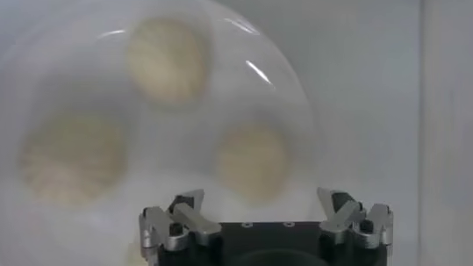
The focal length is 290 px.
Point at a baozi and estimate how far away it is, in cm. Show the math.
Pixel: (253, 160)
Opposite edges: (220, 144), (285, 176)
Span in the image = √((285 - 220)² + (176 - 144)²) = 72 px
Physical span ≈ 8.2 cm
Distance from the camera = focal length × physical span / span in the image = 290 × 8.2 / 72 = 33.0 cm
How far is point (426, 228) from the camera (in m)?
0.387
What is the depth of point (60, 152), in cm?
25.8
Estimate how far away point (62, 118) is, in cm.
25.9
